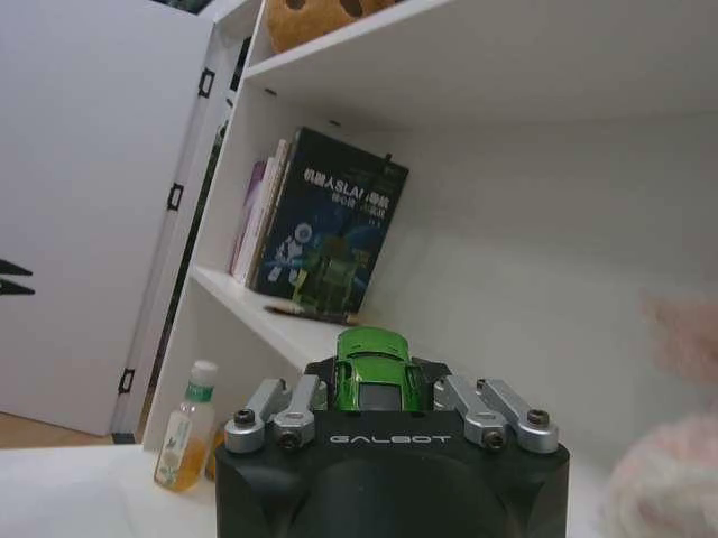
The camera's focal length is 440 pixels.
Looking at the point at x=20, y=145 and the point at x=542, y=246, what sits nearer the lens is the point at x=542, y=246.
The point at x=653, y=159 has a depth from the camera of 430 mm.
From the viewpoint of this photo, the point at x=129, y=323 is 2111 mm away.
